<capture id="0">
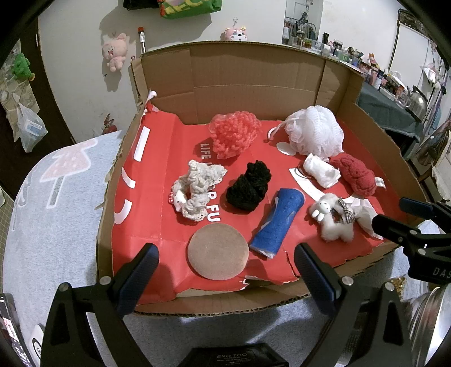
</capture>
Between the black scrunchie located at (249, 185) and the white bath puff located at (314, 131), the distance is 12.0cm.
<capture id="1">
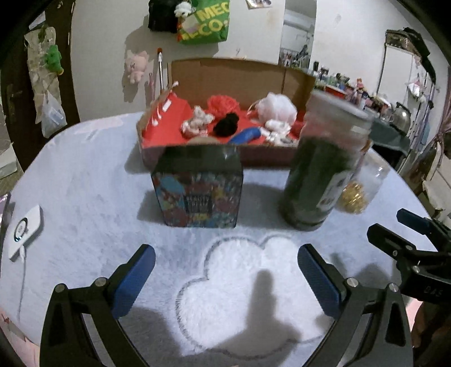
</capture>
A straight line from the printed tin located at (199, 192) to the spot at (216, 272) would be 6.5cm long.
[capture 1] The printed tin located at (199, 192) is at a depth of 12.7cm.
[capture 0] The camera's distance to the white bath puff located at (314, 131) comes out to 19.1cm.
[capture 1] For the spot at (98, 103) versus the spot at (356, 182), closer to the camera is the spot at (356, 182).
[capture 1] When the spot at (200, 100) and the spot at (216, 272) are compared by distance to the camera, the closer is the spot at (216, 272).
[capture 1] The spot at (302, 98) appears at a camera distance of 38.7cm.
